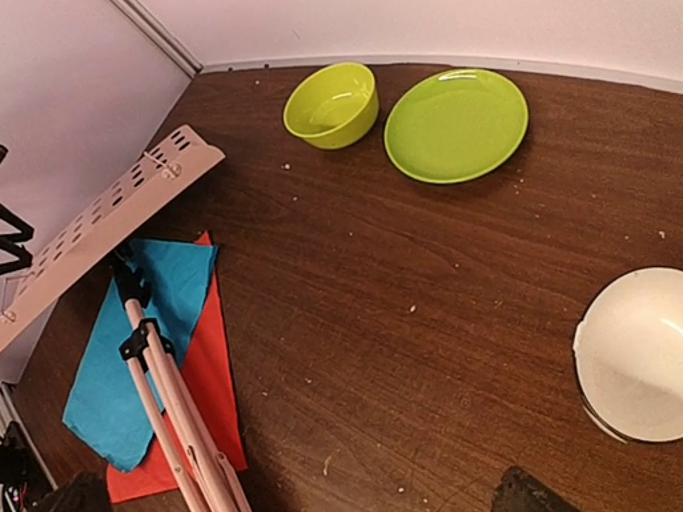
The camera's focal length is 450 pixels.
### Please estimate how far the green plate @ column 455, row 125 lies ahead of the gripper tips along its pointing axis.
385 millimetres

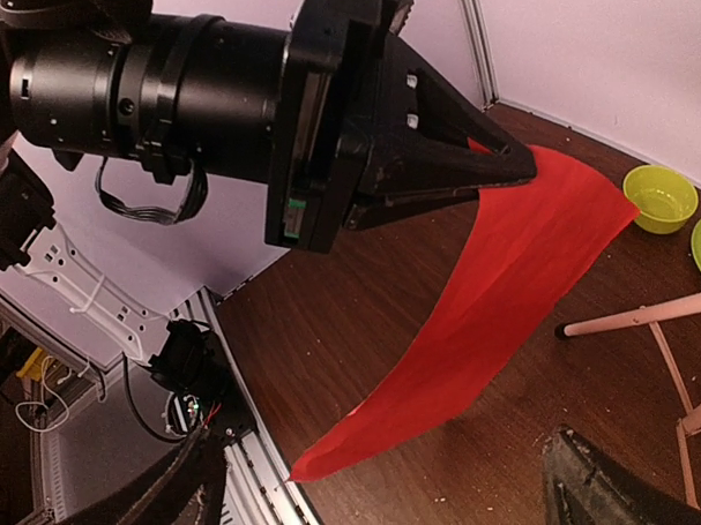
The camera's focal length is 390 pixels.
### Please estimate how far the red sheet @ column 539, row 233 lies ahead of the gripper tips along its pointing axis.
91 millimetres

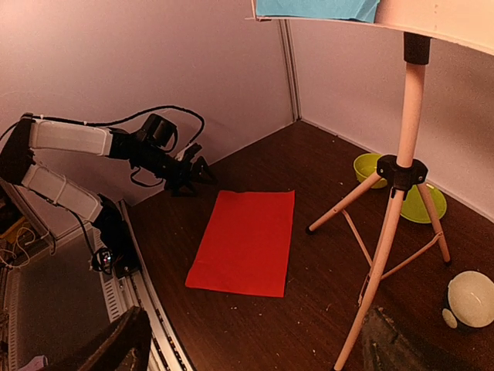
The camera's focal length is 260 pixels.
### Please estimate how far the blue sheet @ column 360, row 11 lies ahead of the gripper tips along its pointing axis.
123 millimetres

